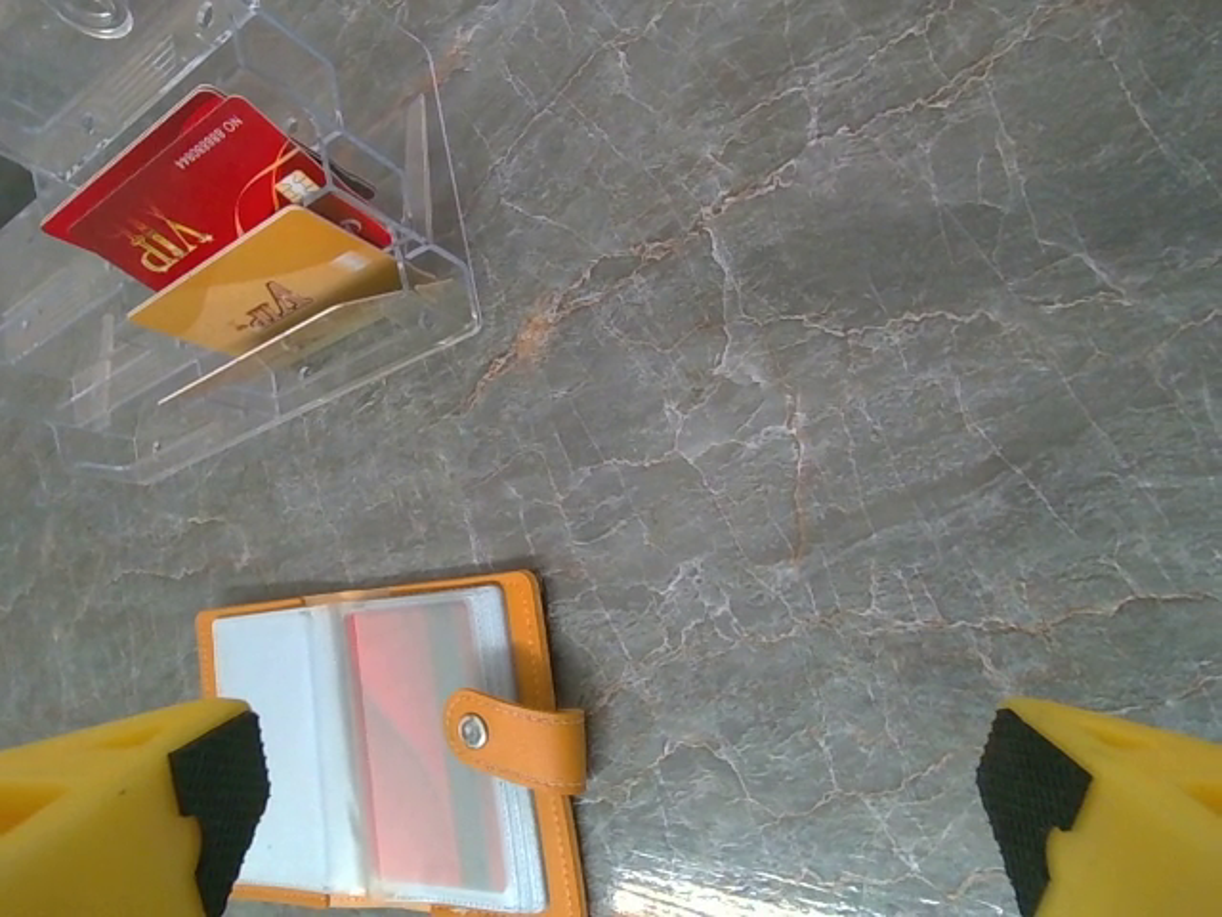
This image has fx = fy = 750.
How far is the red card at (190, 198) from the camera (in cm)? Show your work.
True size ≈ 3.0 cm
Edge pixels: (156, 155), (226, 245)
Size in pixels = √((226 − 156)² + (245 − 155)²) = 114 px
Depth = focal length × true size ÷ size in pixels = 750 × 3.0 ÷ 114 = 19.7 cm
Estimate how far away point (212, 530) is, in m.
0.30
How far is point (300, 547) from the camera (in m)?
0.28
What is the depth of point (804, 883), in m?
0.18
